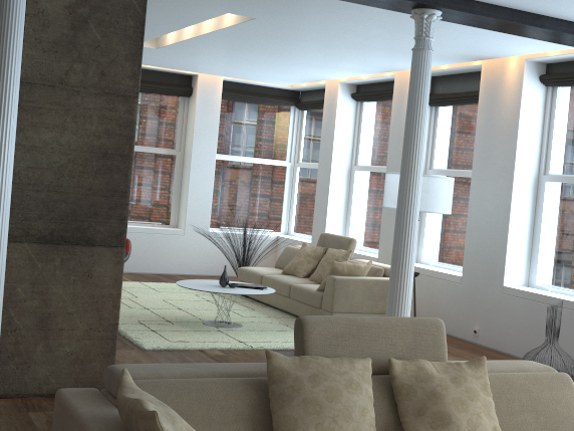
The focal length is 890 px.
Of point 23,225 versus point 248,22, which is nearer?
point 23,225

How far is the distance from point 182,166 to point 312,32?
5384 millimetres

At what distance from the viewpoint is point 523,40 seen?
26.2 ft

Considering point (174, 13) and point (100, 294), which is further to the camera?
point (174, 13)

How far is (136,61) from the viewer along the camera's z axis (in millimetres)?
5904

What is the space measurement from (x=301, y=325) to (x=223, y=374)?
0.41 meters

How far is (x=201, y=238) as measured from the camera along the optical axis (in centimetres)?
1343

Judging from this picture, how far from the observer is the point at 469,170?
1033cm

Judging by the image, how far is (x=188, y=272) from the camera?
1338cm

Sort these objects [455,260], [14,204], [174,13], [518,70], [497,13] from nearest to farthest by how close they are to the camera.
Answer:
[14,204] → [497,13] → [174,13] → [518,70] → [455,260]

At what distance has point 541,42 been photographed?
26.2ft

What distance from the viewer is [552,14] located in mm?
6774

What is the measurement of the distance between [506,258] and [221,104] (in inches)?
240

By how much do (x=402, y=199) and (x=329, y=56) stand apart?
12.8 ft

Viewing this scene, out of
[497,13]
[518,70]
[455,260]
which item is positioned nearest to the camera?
[497,13]

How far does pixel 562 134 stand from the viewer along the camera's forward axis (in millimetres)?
9015

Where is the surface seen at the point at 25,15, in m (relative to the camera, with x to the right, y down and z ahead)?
(-1.64, -1.25, 5.57)

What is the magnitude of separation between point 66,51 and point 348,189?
7.42 metres

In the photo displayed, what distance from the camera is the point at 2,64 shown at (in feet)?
17.2

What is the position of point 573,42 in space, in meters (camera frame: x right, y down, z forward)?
(2.37, -1.43, 7.30)

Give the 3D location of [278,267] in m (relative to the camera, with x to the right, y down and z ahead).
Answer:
(-0.11, 0.68, 11.71)

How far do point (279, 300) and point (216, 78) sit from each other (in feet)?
14.2
